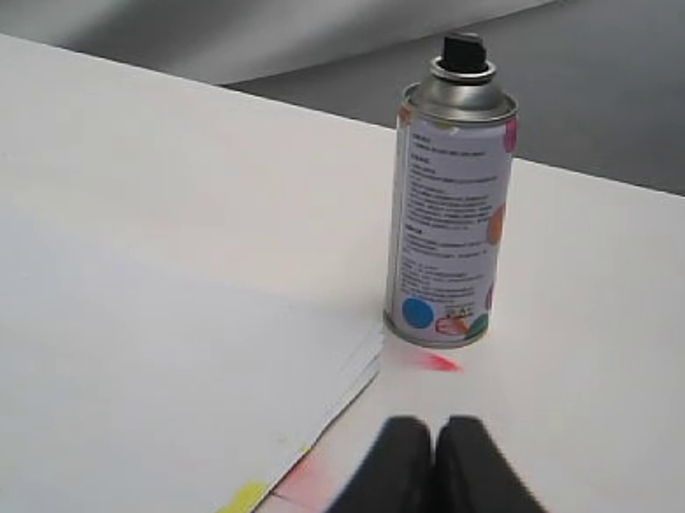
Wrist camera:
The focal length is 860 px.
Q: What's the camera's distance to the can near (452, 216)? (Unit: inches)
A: 17
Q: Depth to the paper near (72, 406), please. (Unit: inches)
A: 16
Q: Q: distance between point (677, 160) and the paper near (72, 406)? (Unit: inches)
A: 28
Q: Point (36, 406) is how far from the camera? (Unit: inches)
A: 16
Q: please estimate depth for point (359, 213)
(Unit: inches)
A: 24
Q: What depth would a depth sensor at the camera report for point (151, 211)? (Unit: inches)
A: 23
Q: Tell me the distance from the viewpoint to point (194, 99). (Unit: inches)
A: 31
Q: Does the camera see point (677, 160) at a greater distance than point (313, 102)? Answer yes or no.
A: no
